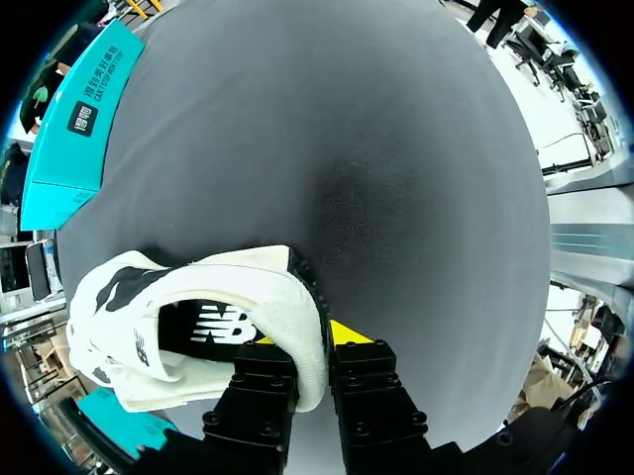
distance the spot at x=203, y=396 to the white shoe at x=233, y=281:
7cm
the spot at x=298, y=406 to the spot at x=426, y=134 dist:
24cm
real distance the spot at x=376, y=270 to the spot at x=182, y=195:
20cm
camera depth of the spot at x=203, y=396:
8cm
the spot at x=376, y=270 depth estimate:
17cm
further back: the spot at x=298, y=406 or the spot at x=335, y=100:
The spot at x=335, y=100
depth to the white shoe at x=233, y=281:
9cm
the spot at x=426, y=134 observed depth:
16cm
